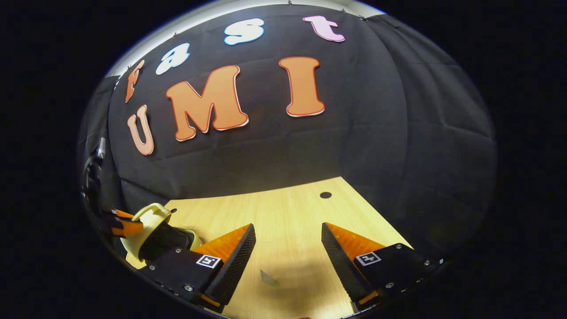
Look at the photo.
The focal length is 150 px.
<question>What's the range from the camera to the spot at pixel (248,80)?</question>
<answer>0.451 metres</answer>
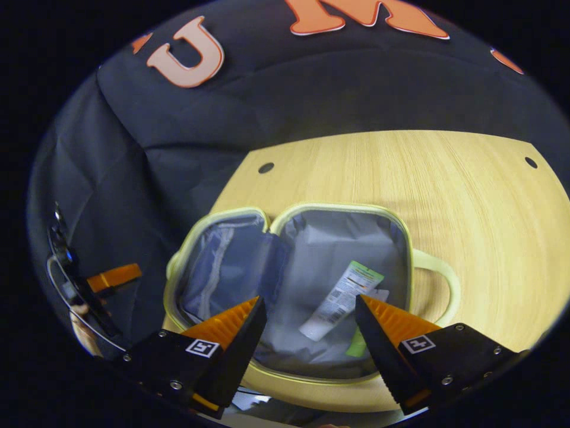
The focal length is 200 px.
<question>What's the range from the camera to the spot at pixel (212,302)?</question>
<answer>0.291 metres</answer>
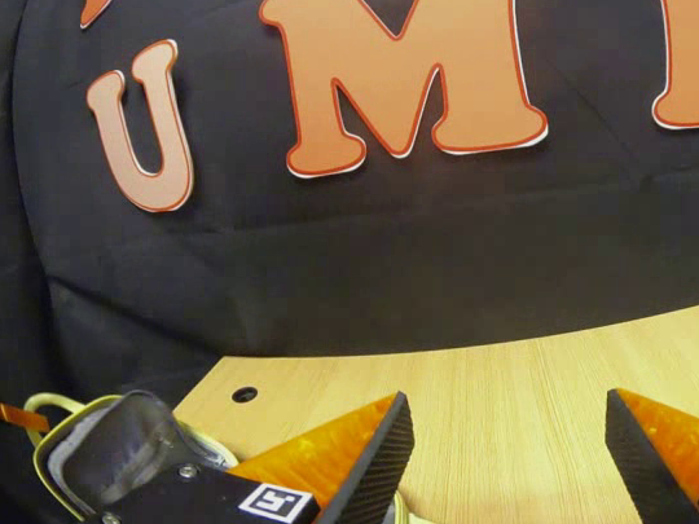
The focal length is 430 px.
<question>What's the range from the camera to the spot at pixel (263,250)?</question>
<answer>0.665 metres</answer>
